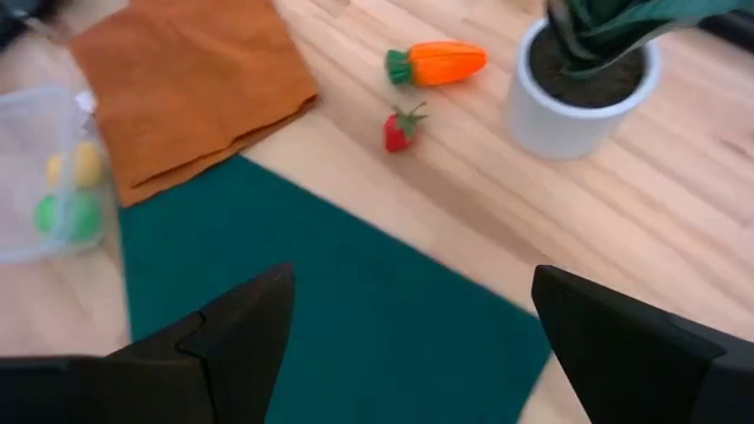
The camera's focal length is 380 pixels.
Input: From the camera's view, if the gripper moved a little leftward, would the space between it and the orange carrot get smaller or larger?
Output: larger
Input: If the image is revealed gradually from the bottom up, which of the orange carrot or the small red strawberry near (401,130) appears first?
Output: the small red strawberry
